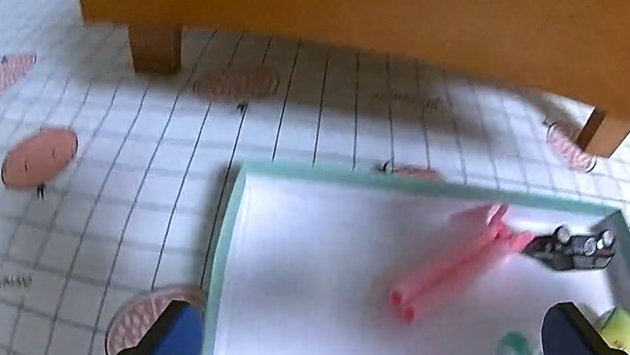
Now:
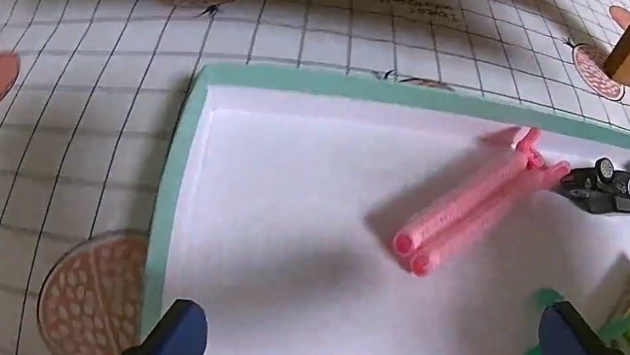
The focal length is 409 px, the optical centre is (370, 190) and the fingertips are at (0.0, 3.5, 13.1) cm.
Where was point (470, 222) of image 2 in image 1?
[450, 281]
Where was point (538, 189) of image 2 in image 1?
[507, 254]
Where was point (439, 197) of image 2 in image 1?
[425, 262]
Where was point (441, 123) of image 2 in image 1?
[425, 204]
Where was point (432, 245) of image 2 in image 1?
[418, 299]
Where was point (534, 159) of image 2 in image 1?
[502, 230]
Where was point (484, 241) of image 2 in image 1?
[462, 296]
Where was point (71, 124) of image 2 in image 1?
[130, 198]
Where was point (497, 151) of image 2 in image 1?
[472, 224]
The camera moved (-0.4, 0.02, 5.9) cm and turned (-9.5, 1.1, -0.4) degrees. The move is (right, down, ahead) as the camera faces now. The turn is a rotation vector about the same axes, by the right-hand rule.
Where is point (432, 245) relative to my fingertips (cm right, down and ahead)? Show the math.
In image 1: (418, 299)
Lens distortion: too large to triangulate
Depth by eye ~ 16.7 cm
Right of the camera = (x - centre x) * depth / focal length = (432 - 370) * 16.7 / 409 = 2.5 cm
Down from the camera = (y - centre y) * depth / focal length = (245 - 190) * 16.7 / 409 = 2.2 cm
From the fingertips = (right, down, depth) - fingertips = (2.5, 2.2, 16.7) - (0.0, 3.5, 13.1) = (2.5, -1.3, 3.6) cm
Would closing now pinch that exact spot? no
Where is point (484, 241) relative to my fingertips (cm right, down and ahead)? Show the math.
In image 1: (462, 296)
Lens distortion: small
Corrected for the turn = (462, 296) rotated by (9.5, -1.1, 0.4) degrees = (451, 226)
Parallax in x = 451 - 484 = -33 px
Pixels from centre = 451 - 370 = 81 px
Depth = (focal length * move right - pixels from centre * move ahead) / parallax = (409 * (-0.4) - 81 * 5.9) / (-33) = (-163.6 - 477.9) / (-33) = -641.5 / (-33) = 19.4 cm
Right of the camera ~ 5.7 cm
Down from the camera ~ 2.5 cm
From the fingertips = (right, down, depth) - fingertips = (5.7, 2.5, 19.4) - (0.0, 3.5, 13.1) = (5.7, -1.0, 6.3) cm
Would closing now pinch that exact spot? no
